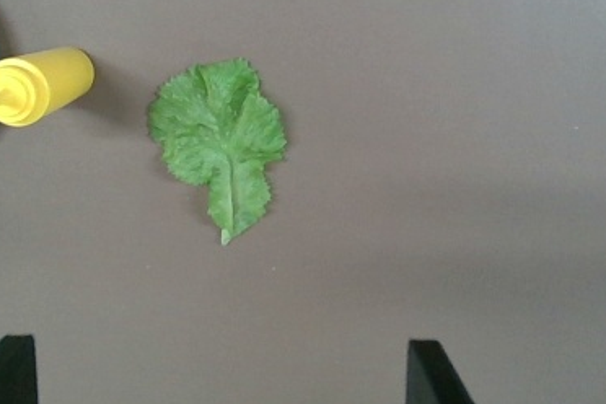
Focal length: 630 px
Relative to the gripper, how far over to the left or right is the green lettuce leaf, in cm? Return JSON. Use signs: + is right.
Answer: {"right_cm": -3.3}
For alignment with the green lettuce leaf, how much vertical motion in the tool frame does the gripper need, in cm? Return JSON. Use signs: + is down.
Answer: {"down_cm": -0.8}
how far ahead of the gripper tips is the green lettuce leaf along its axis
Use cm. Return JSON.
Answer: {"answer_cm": 41.3}
